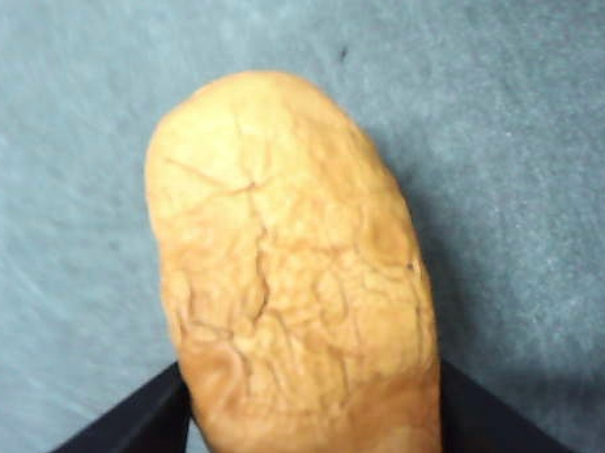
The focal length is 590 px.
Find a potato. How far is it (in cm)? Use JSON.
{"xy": [290, 304], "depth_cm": 10.3}
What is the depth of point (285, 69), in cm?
16.3
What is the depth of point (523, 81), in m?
0.156
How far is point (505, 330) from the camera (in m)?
0.144
